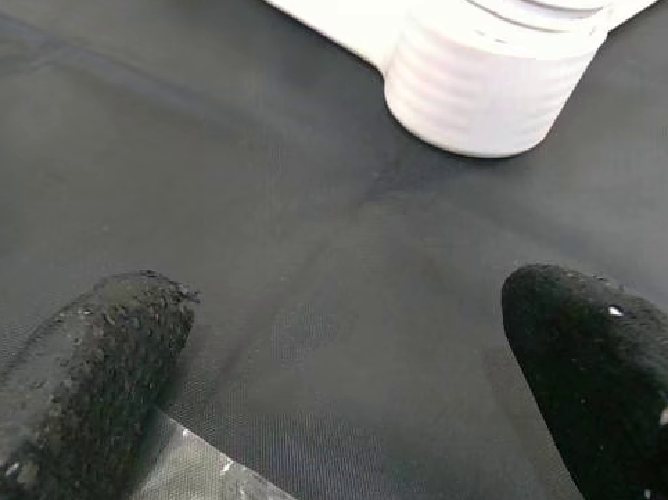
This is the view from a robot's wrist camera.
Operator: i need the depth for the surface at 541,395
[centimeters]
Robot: Depth: 9.3 cm.
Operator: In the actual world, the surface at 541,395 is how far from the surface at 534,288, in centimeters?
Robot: I get 1.7 cm.
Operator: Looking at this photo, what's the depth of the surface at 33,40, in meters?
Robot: It's roughly 0.196 m from the lens.
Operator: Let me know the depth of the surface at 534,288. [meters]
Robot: Somewhere near 0.096 m.
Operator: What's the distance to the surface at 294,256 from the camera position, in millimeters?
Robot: 148 mm.
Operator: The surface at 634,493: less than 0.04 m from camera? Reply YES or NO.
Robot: NO
